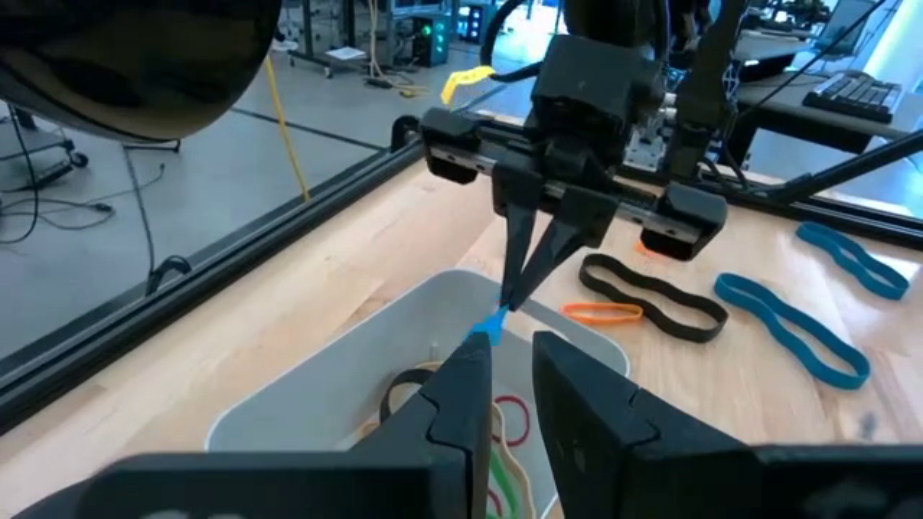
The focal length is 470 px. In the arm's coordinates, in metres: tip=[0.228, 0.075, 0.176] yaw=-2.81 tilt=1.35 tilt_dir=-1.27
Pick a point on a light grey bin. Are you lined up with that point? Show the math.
Light grey bin: pixel (306, 413)
Where the gripper would land if lowered vertically: below the image
Error right in the image: about -0.080 m
Error up in the image: about 0.088 m
Image right, in the arm's axes = (cos(yaw), sin(yaw)) = (cos(-2.81), sin(-2.81)) = (-0.946, -0.326)
Image up, in the arm's axes = (-sin(yaw), cos(yaw)) = (0.326, -0.946)
Move = error right * image right + error up * image up = -0.080 * (-0.946, -0.326) + 0.088 * (0.326, -0.946) = (0.104, -0.057) m
Goal = tip + move = (0.228, 0.075) + (0.104, -0.057) = (0.332, 0.018) m
Length of the move = sqrt(0.104^2 + (-0.057)^2) = 0.119 m
Lined up (within 0.02 m)? 0.119 >= 0.02, so no
